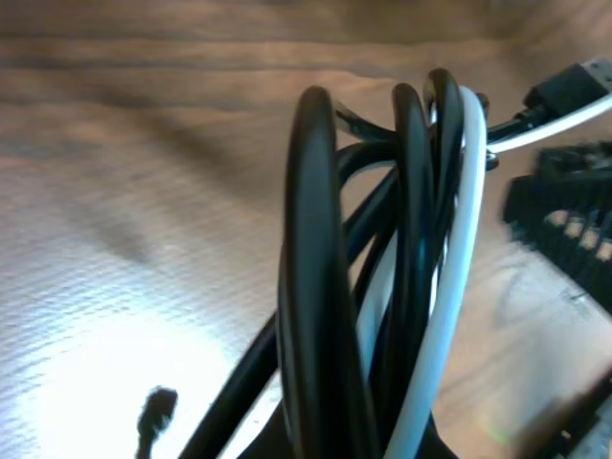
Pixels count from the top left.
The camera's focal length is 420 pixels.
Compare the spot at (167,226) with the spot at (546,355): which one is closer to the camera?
The spot at (167,226)
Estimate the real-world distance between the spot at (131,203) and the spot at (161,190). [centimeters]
1.4 cm
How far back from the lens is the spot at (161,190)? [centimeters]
20.6 cm
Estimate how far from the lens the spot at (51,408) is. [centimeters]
19.6 cm
